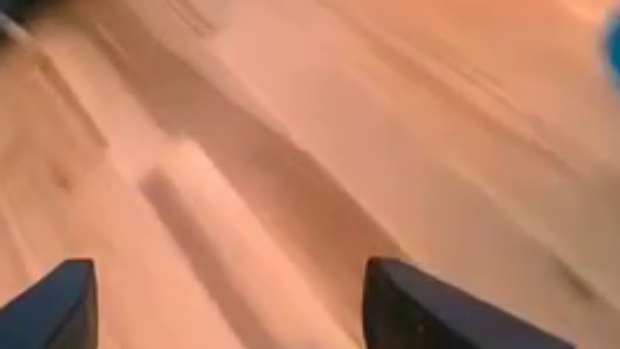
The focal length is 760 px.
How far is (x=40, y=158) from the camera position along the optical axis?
49.7cm

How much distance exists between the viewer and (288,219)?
39.5 cm

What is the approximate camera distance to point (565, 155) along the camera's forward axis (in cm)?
35.5

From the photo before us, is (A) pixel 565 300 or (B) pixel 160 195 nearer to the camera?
(A) pixel 565 300

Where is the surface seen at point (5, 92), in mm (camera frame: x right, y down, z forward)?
(-231, -63, 546)

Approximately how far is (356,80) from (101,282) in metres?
0.18

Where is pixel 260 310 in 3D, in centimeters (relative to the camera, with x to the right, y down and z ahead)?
(-2.6, 6.7, 37.9)

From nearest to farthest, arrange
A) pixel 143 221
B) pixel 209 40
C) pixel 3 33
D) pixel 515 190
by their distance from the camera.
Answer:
pixel 515 190, pixel 143 221, pixel 209 40, pixel 3 33

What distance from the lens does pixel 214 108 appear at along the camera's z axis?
45.1 centimetres

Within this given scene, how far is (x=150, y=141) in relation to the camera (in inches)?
18.11

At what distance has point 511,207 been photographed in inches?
13.91

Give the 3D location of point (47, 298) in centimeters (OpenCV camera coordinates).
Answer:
(-3.1, 1.5, 8.6)

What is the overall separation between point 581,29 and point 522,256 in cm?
11.4

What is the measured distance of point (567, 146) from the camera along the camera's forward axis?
356mm

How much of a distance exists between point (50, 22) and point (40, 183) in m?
0.15

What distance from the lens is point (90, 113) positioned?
49.5cm

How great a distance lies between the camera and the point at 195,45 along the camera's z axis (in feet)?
1.58

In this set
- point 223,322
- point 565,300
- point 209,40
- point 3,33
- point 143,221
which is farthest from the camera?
point 3,33

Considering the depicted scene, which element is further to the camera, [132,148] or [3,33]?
[3,33]

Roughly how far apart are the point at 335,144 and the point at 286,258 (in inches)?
2.59

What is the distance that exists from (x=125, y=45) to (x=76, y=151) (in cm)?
8.2

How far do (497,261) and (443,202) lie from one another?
1.47 inches
